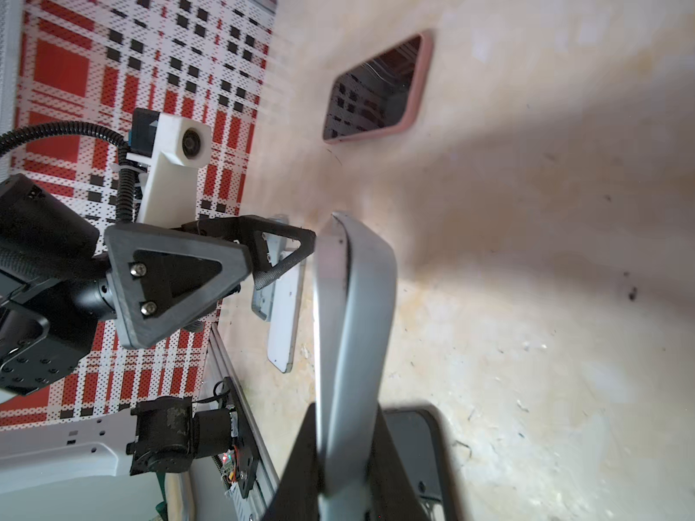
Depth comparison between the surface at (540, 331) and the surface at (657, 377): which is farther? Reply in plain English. The surface at (540, 331) lies farther out.
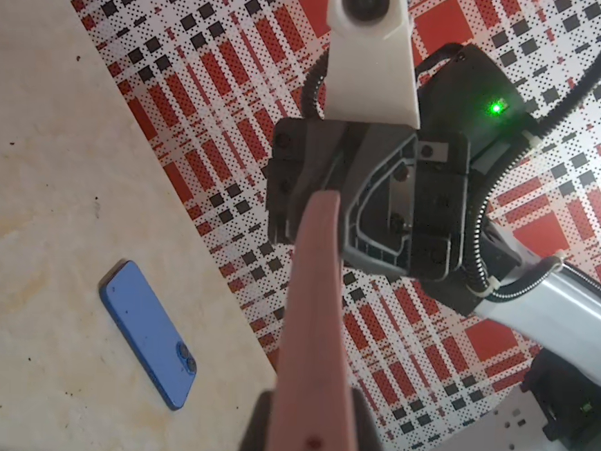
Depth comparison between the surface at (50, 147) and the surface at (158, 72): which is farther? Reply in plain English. The surface at (158, 72) lies farther out.
